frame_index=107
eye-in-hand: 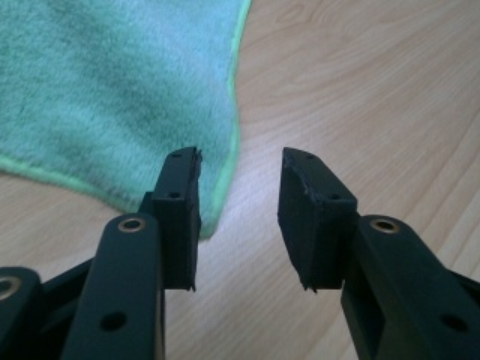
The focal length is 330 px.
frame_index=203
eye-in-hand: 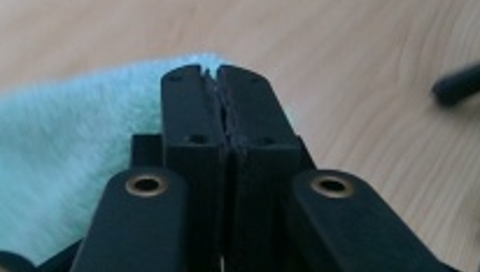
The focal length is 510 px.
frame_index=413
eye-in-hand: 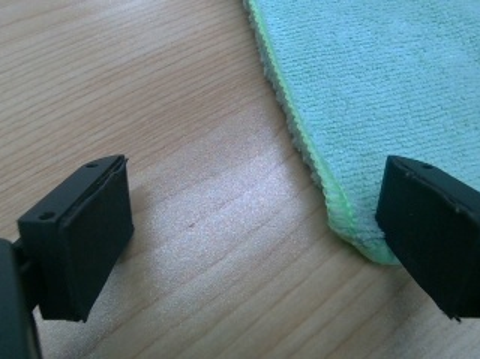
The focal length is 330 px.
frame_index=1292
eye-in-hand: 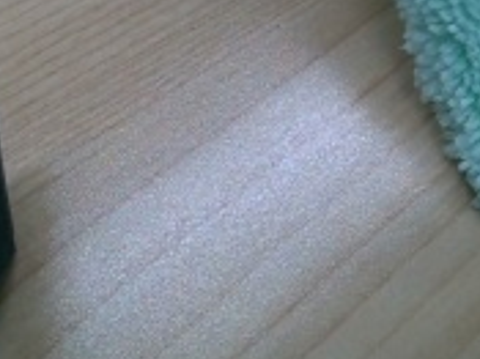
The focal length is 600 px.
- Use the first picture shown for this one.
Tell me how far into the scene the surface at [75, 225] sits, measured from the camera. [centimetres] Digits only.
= 14.3
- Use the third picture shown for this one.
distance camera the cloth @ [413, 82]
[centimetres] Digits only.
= 11.3
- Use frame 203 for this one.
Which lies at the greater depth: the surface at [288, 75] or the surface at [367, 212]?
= surface at [288, 75]
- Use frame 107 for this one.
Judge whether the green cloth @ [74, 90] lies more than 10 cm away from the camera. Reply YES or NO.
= YES
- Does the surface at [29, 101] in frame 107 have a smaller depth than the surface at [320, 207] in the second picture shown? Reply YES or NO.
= NO
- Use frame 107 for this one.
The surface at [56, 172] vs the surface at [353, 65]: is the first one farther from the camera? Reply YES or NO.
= NO
